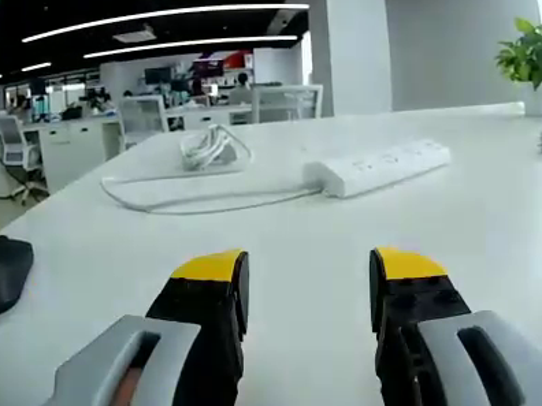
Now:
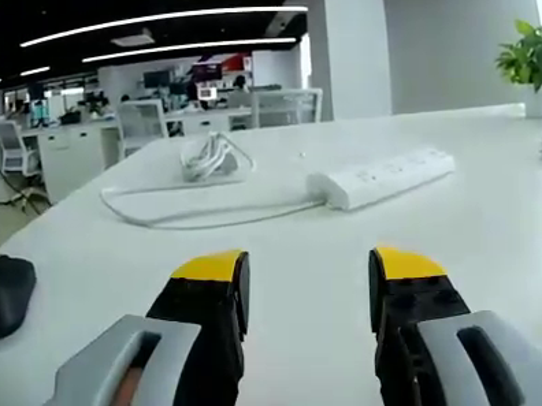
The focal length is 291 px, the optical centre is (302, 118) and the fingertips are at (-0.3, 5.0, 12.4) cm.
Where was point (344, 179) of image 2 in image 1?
[341, 167]
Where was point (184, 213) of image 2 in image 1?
[182, 199]
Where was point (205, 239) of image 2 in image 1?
[204, 223]
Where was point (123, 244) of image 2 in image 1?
[122, 229]
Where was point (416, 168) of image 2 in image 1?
[412, 159]
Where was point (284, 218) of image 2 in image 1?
[281, 204]
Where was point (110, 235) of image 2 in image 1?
[109, 221]
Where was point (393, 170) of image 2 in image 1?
[389, 160]
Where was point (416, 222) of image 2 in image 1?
[412, 210]
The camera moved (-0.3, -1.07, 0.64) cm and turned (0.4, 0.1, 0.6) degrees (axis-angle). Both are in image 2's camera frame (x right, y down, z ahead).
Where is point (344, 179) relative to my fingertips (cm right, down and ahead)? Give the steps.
Same point in image 1: (341, 167)
Lens distortion: too large to triangulate
Estimated depth ≈ 31.4 cm
Right of the camera = (x − centre x) × depth / focal length = (344 − 302) × 31.4 / 291 = 4.5 cm
Down from the camera = (y − centre y) × depth / focal length = (179 − 118) × 31.4 / 291 = 6.6 cm
Offset = (right, down, depth) − fingertips = (4.5, 6.6, 31.4) − (-0.3, 5.0, 12.4) = (4.8, 1.6, 19.0) cm
Between the fingers? no
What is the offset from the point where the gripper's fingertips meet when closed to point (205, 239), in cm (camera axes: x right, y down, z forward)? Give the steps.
Same point in image 1: (204, 223)
Lens distortion: too large to triangulate
Estimated depth ≈ 25.0 cm
Right of the camera ≈ -9.3 cm
Down from the camera ≈ 11.6 cm
Offset = (right, down, depth) − fingertips = (-9.3, 11.6, 25.0) − (-0.3, 5.0, 12.4) = (-9.0, 6.6, 12.6) cm
Between the fingers? no
